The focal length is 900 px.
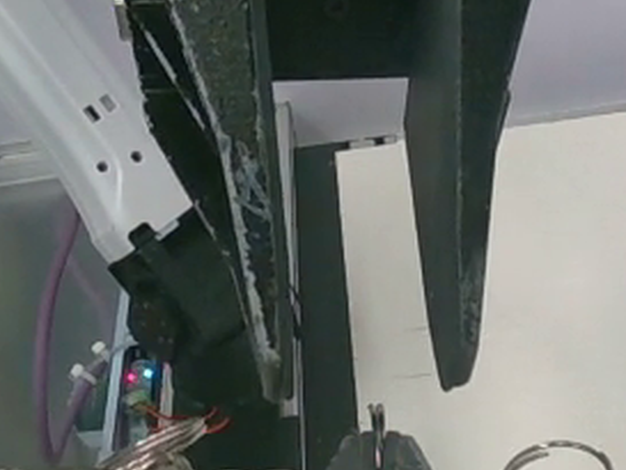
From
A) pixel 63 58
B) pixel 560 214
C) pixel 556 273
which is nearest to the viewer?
pixel 63 58

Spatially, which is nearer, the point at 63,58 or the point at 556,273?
the point at 63,58

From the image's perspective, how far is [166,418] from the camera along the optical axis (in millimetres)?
564

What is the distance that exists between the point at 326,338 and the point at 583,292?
0.178m

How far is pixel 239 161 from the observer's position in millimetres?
149

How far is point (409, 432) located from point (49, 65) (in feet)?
0.933

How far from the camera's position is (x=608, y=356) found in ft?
1.811

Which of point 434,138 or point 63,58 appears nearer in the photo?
point 434,138

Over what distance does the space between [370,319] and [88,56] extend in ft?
0.821

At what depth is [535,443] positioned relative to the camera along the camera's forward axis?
20.26 inches

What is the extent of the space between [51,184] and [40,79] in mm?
335

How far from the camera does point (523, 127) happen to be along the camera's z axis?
2.452ft

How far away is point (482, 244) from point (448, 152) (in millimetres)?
18

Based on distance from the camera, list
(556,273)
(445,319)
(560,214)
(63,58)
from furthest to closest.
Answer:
(560,214) → (556,273) → (63,58) → (445,319)

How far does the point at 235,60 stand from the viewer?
146 millimetres

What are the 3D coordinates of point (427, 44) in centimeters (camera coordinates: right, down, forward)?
(2.2, -3.6, 17.8)

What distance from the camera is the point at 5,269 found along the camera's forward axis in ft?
2.332

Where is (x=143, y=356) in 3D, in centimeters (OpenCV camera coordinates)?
(-11.8, 8.6, 63.2)

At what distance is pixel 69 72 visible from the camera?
469 millimetres

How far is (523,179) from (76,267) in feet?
1.149

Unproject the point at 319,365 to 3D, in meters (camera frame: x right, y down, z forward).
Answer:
(0.005, 0.087, 0.589)

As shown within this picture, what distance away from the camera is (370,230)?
0.681m
